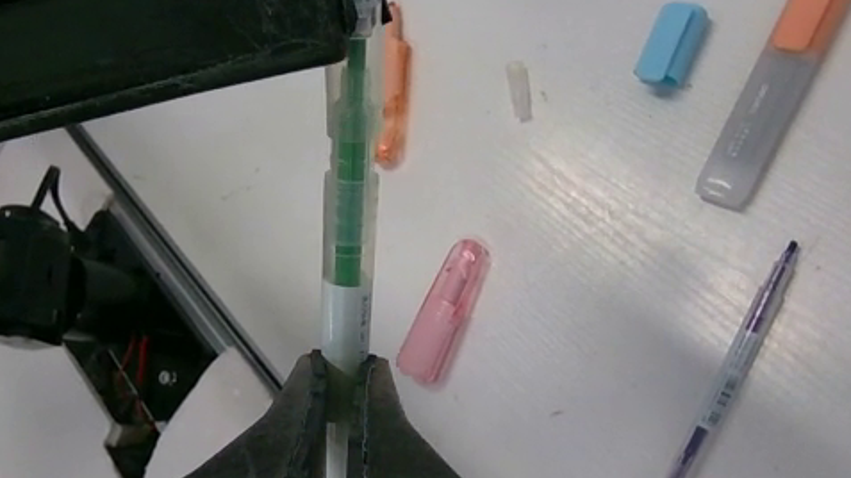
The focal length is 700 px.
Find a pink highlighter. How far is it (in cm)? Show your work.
Location: (441, 309)
Edges: (414, 379), (477, 241)
Span in the image = √((477 − 414)² + (379 − 241)²) = 152 px
Real span ≈ 8.6 cm
Distance from the camera = focal length × real span / span in the image = 700 × 8.6 / 152 = 39.6 cm
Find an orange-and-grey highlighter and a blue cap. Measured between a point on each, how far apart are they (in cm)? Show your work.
Orange-and-grey highlighter: pixel (776, 84), depth ≈ 32.0 cm
Blue cap: pixel (671, 43), depth ≈ 34.7 cm
Offset across the image ≈ 4.7 cm
Depth offset = 34.7 − 32.0 = 2.7 cm
Straight-line distance = √(offset across the image² + depth offset²) = √(4.7² + 2.7²) = 5.4 cm
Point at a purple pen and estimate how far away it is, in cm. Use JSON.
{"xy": [732, 370], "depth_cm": 31.2}
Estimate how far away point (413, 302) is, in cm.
42.0
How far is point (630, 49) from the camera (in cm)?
37.4
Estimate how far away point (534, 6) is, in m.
0.41
